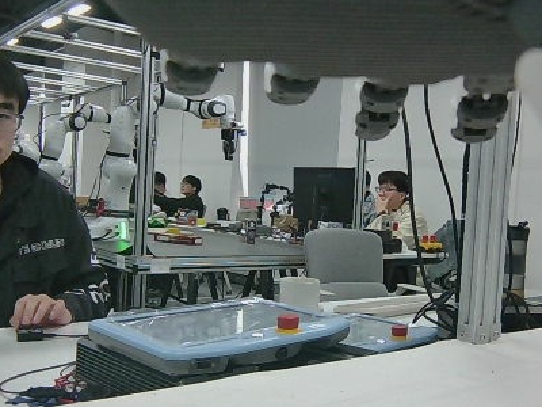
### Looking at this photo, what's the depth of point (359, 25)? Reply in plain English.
The camera sees point (359, 25) at a depth of 9.3cm.

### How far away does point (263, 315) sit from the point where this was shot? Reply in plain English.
The scene depth at point (263, 315) is 90.3cm.

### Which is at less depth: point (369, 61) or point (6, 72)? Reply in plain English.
Point (369, 61) and point (6, 72) differ in depth, and the closer of them is point (369, 61).

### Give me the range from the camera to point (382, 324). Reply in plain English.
From the lens, point (382, 324) is about 116.6cm away.

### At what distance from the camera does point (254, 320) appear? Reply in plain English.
The picture puts point (254, 320) at a depth of 86.4cm.

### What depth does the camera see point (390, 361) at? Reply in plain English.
The range from the camera to point (390, 361) is 73.8cm.

